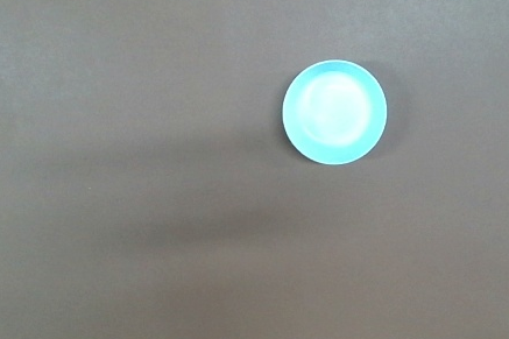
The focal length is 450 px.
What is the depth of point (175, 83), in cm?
56.3
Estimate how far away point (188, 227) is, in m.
0.615
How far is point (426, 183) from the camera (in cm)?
57.8
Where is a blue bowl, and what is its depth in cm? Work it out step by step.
Location: (336, 103)
Endpoints: (283, 112), (386, 112)
Size in pixels = 386 - 283 = 103 px
Actual size ≈ 12.3 cm
Distance from the camera = focal length × actual size / size in pixels = 450 × 12.3 / 103 = 53.7 cm
